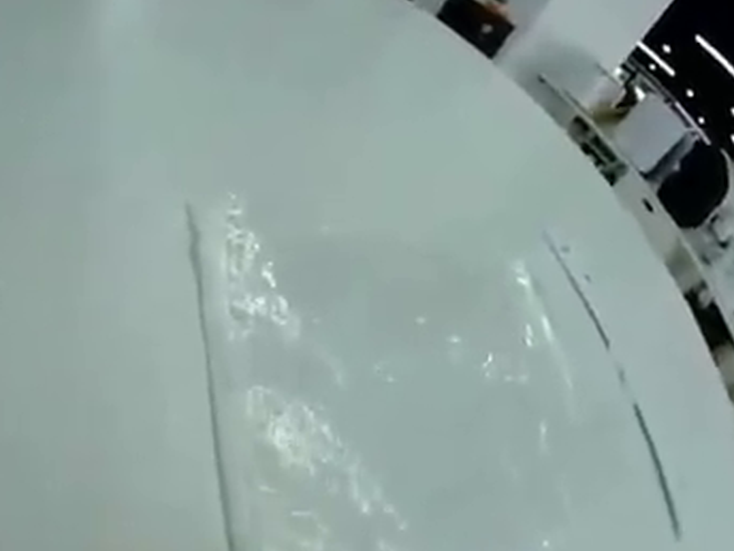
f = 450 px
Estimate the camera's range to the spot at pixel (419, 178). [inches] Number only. 12.7
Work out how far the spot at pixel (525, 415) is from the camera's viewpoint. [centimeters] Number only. 22.3
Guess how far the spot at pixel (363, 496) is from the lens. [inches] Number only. 5.7
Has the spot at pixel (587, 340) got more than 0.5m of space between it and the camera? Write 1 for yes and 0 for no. 0
